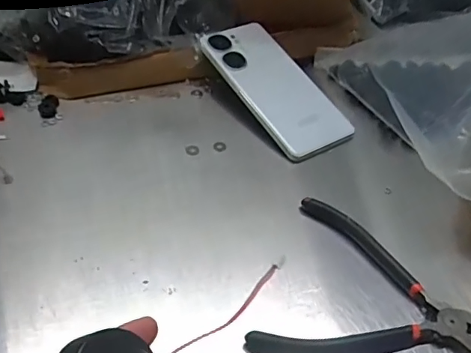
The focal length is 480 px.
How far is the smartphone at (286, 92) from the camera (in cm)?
45.4
